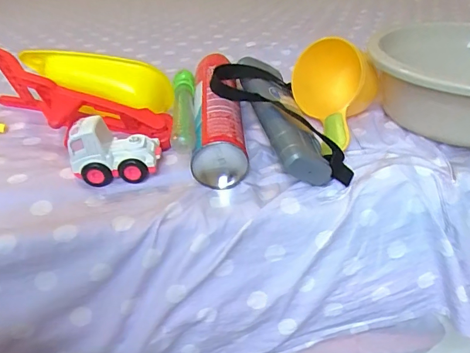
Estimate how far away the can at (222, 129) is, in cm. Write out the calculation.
Opposite edges: (219, 53), (219, 189)
Real size ≈ 18.4 cm
Size in the image = 189 − 53 = 136 px
Focal length ≈ 420 px
Depth = focal length × real size / size in the image = 420 × 18.4 / 136 = 56.8 cm
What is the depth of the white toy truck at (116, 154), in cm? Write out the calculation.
Opposite edges: (67, 151), (161, 151)
Real size ≈ 11.0 cm
Size in the image = 161 − 67 = 94 px
Depth = focal length × real size / size in the image = 420 × 11.0 / 94 = 49.1 cm
